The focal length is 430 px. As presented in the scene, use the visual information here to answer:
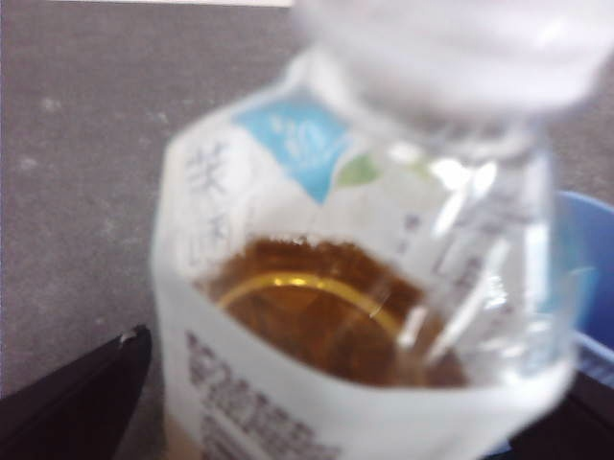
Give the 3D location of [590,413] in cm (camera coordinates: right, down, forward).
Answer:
(4.8, 3.2, 7.6)

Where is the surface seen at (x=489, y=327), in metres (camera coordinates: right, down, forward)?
(0.080, 0.044, 0.200)

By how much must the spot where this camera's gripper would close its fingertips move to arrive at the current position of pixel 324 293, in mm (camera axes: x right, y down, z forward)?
(4, 2, 96)

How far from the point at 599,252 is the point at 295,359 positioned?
138 millimetres

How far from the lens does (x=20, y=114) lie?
1.096 ft

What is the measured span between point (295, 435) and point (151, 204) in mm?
241

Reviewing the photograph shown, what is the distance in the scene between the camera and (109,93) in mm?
375

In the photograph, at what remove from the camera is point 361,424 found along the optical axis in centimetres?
9.2

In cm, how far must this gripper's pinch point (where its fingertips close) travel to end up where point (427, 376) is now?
7.6

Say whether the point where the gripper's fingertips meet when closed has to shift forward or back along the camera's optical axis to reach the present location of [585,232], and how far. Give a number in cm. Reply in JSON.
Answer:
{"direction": "forward", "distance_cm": 6.4}

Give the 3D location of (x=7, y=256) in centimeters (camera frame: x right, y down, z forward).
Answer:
(-17.4, 1.5, 24.7)

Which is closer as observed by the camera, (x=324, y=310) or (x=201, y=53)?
(x=324, y=310)

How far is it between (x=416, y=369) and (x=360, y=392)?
0.095m

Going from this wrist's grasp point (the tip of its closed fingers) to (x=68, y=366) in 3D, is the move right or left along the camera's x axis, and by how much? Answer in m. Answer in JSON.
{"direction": "left", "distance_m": 0.055}

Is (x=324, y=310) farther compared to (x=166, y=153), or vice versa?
(x=166, y=153)

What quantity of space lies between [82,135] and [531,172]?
15.16 inches

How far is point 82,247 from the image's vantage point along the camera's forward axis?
10.26 inches

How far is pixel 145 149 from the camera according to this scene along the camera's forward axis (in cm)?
33.2

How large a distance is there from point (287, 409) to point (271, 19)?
55.1 centimetres

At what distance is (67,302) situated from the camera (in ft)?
0.770

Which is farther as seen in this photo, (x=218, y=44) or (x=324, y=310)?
(x=218, y=44)

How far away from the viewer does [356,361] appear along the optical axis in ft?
0.611

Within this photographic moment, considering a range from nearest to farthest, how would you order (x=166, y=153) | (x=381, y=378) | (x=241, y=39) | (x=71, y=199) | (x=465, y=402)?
(x=465, y=402) < (x=381, y=378) < (x=71, y=199) < (x=166, y=153) < (x=241, y=39)

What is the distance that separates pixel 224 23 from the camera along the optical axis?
513 millimetres

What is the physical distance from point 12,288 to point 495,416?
9.48 inches

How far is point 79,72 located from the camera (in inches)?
15.30

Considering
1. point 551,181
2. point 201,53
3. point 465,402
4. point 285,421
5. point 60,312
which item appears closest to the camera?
point 285,421
